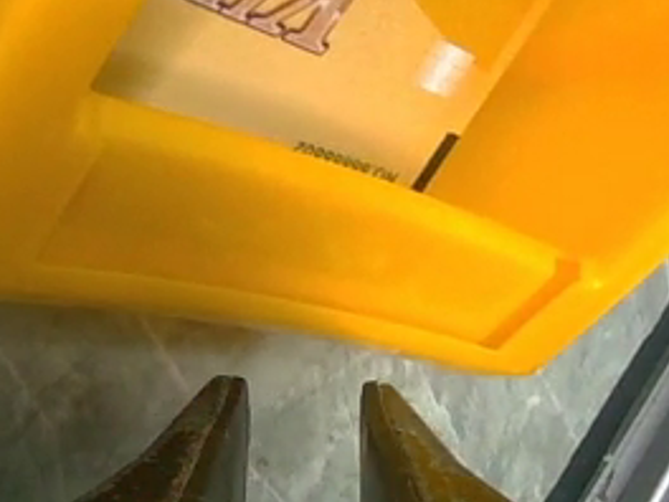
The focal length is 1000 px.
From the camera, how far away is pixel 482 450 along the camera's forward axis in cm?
22.4

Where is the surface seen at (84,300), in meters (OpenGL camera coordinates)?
(-0.030, -0.006, -0.117)

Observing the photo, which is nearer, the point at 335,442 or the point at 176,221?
the point at 176,221

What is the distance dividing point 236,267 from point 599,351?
16.3 cm

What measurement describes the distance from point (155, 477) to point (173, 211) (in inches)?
1.17

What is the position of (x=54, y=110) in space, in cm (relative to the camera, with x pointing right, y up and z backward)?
(-2.7, 1.3, -9.5)

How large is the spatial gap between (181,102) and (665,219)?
0.254 feet

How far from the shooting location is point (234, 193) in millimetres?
114

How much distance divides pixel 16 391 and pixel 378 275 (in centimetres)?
5.5

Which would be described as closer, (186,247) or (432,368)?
(186,247)

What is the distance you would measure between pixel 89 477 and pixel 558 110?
10.0 cm

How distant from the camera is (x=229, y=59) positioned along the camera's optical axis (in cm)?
14.2

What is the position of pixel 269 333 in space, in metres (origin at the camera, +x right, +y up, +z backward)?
(-0.012, -0.015, -0.178)

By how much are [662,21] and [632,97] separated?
0.01 meters

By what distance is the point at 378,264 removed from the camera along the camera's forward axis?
5.44 inches

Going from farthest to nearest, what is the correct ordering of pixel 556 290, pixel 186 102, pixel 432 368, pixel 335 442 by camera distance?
1. pixel 432 368
2. pixel 335 442
3. pixel 556 290
4. pixel 186 102

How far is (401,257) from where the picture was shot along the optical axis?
0.459 feet

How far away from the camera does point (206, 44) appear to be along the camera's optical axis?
5.44 inches

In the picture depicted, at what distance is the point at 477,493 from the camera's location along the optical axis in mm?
103

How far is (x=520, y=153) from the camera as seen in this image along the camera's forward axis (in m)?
0.18

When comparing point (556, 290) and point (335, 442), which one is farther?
point (335, 442)

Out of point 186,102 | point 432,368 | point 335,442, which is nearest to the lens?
point 186,102

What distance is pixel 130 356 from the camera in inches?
6.13
